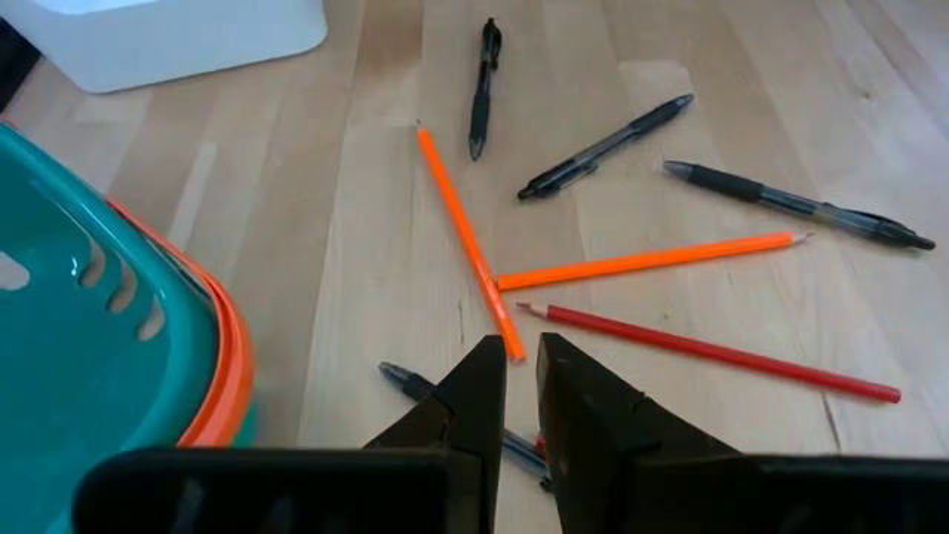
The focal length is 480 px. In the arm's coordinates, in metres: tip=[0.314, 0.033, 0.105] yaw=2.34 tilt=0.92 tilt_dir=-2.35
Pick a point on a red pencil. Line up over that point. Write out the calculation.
Red pencil: at (756, 362)
Where the gripper would land: (513, 461)
Error right in the picture ≈ 0.115 m
Error up in the picture ≈ 0.042 m
Picture right, in the arm's axes = (cos(yaw), sin(yaw)) = (cos(2.34), sin(2.34)) = (-0.696, 0.718)
Picture up, in the arm's axes = (-sin(yaw), cos(yaw)) = (-0.718, -0.696)
Move = error right × picture right + error up × picture up = 0.115 × (-0.696, 0.718) + 0.042 × (-0.718, -0.696) = (-0.110, 0.053) m
Target = tip + move = (0.314, 0.033) + (-0.110, 0.053) = (0.204, 0.086) m
Distance to move = √((-0.110)² + 0.053²) = 0.122 m
Lined up before the move (within 0.02 m)? 0.122 ≥ 0.02, so no
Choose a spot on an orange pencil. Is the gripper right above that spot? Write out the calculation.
Orange pencil: at (452, 205)
Where the gripper would land: (513, 461)
Error right in the picture ≈ -0.029 m
Error up in the picture ≈ 0.137 m
Picture right, in the arm's axes = (cos(yaw), sin(yaw)) = (cos(2.34), sin(2.34)) = (-0.696, 0.718)
Picture up, in the arm's axes = (-sin(yaw), cos(yaw)) = (-0.718, -0.696)
Move = error right × picture right + error up × picture up = -0.029 × (-0.696, 0.718) + 0.137 × (-0.718, -0.696) = (-0.078, -0.116) m
Target = tip + move = (0.314, 0.033) + (-0.078, -0.116) = (0.236, -0.083) m
Distance to move = √((-0.078)² + (-0.116)²) = 0.140 m
Lined up (within 0.02 m)? 0.140 ≥ 0.02, so no
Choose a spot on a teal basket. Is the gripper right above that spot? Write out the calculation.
Teal basket: at (107, 319)
Where the gripper would land: (513, 461)
Error right in the picture ≈ -0.205 m
Error up in the picture ≈ 0.069 m
Picture right, in the arm's axes = (cos(yaw), sin(yaw)) = (cos(2.34), sin(2.34)) = (-0.696, 0.718)
Picture up, in the arm's axes = (-sin(yaw), cos(yaw)) = (-0.718, -0.696)
Move = error right × picture right + error up × picture up = -0.205 × (-0.696, 0.718) + 0.069 × (-0.718, -0.696) = (0.093, -0.195) m
Target = tip + move = (0.314, 0.033) + (0.093, -0.195) = (0.407, -0.162) m
Distance to move = √(0.093² + (-0.195)²) = 0.216 m
Lined up (within 0.02 m)? 0.216 ≥ 0.02, so no
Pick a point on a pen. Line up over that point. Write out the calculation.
Pen: at (582, 163)
Where the gripper would land: (513, 461)
Error right in the picture ≈ 0.047 m
Error up in the picture ≈ 0.165 m
Picture right, in the arm's axes = (cos(yaw), sin(yaw)) = (cos(2.34), sin(2.34)) = (-0.696, 0.718)
Picture up, in the arm's axes = (-sin(yaw), cos(yaw)) = (-0.718, -0.696)
Move = error right × picture right + error up × picture up = 0.047 × (-0.696, 0.718) + 0.165 × (-0.718, -0.696) = (-0.151, -0.081) m
Target = tip + move = (0.314, 0.033) + (-0.151, -0.081) = (0.163, -0.048) m
Distance to move = √((-0.151)² + (-0.081)²) = 0.171 m
Lined up before the move (within 0.02 m)? 0.171 ≥ 0.02, so no
